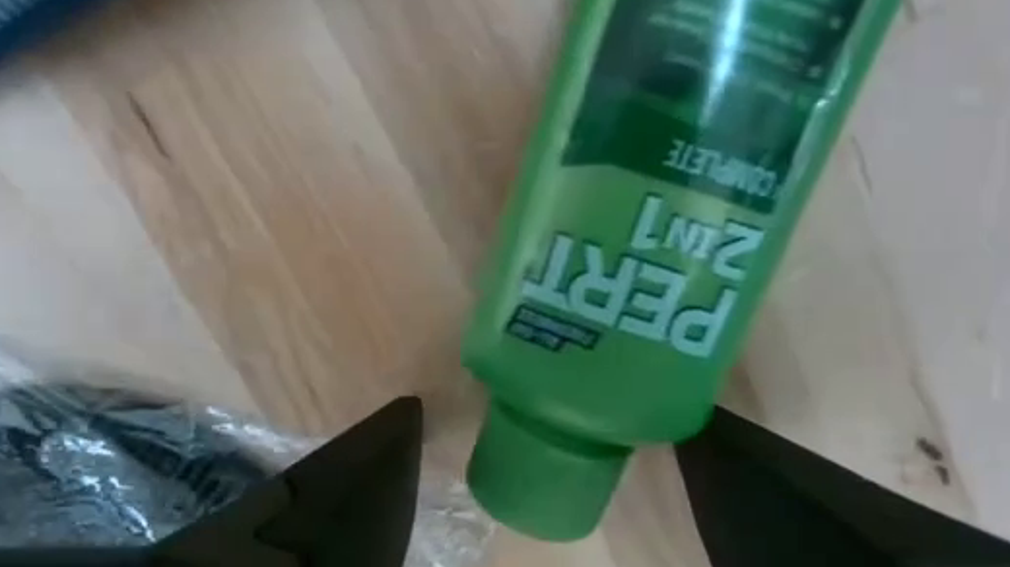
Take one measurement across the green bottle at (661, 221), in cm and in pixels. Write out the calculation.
True size ~ 3.4 cm
Edges: (524, 157), (772, 273)
Size in pixels = sqrt((772 - 524)**2 + (273 - 157)**2) = 274 px
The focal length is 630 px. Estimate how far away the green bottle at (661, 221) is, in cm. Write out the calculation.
Depth = focal length * true size / size in pixels = 630 * 3.4 / 274 = 7.8 cm
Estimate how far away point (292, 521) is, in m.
0.063
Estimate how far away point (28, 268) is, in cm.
10.4
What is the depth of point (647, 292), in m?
0.076
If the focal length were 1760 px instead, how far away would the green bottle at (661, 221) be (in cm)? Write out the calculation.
Depth = focal length * true size / size in pixels = 1760 * 3.4 / 274 = 21.8 cm
